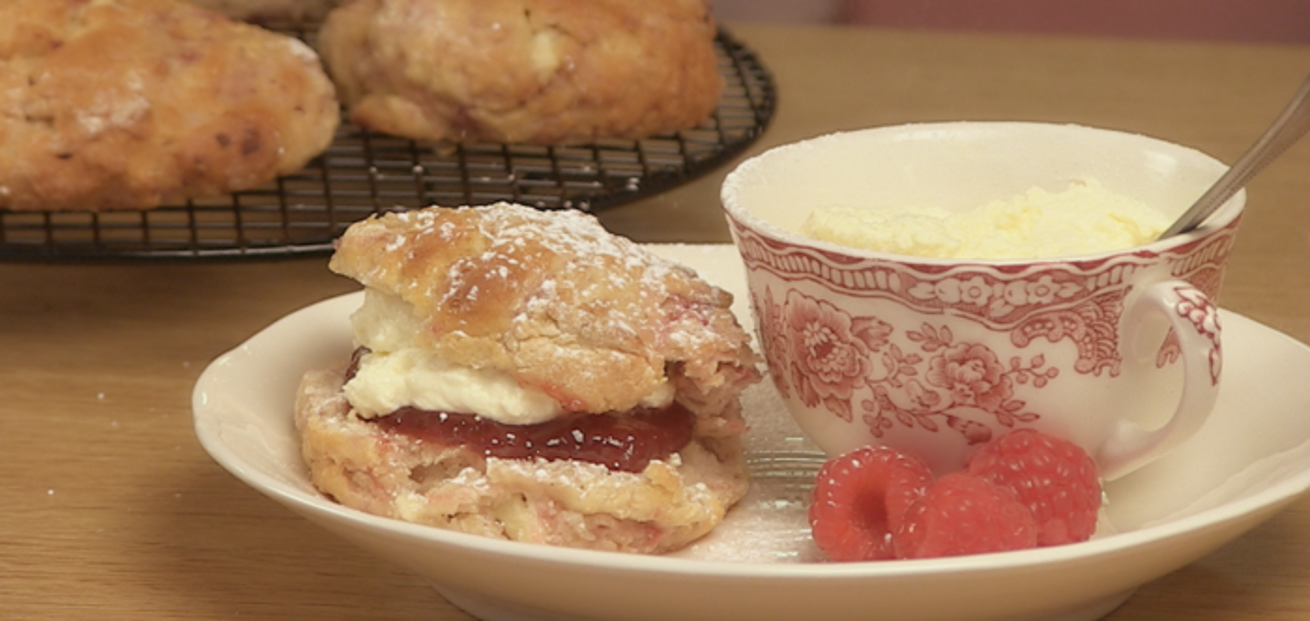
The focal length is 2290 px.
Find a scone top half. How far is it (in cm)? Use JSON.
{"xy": [536, 320], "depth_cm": 39.5}
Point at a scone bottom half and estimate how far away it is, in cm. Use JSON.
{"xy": [532, 384], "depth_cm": 39.1}
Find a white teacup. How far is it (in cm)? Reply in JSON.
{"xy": [985, 313], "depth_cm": 38.9}
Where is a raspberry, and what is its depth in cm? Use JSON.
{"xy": [964, 520], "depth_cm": 36.7}
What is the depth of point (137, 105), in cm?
50.4
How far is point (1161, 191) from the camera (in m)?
0.437
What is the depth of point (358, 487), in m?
0.396
